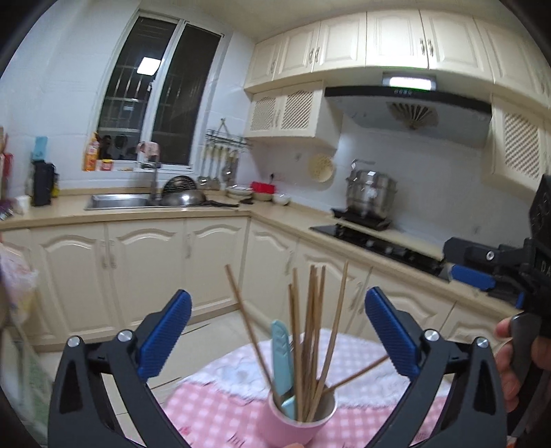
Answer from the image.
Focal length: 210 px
Pick the farther one: point (399, 239) or the light blue utensil at (280, 358). Tell me briefly.
Answer:
Point (399, 239) is deeper.
Which has the lower depth value, point (213, 404) or point (140, 345)? Tell me briefly.
Answer:
Looks like point (140, 345).
Is the camera closer to point (408, 74) than to point (147, 147)? True or false?
Answer:
true
